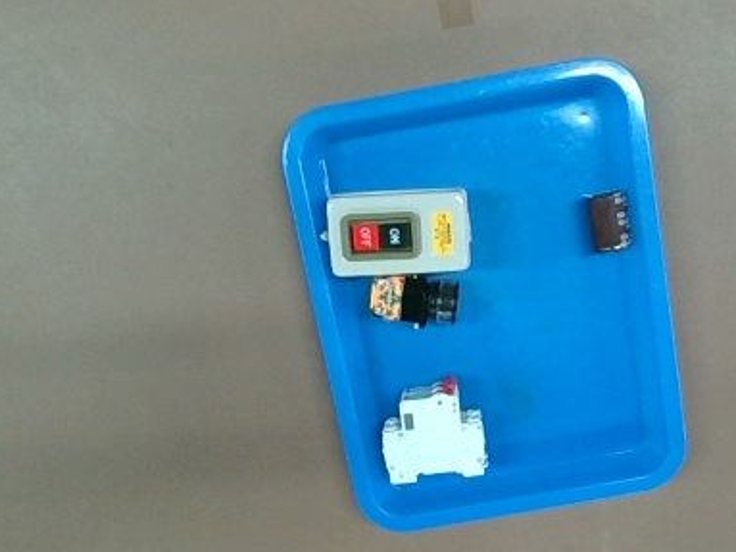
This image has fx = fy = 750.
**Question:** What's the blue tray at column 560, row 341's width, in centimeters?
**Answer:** around 26.3 centimeters

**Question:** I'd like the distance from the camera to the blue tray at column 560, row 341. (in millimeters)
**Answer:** around 597 millimeters

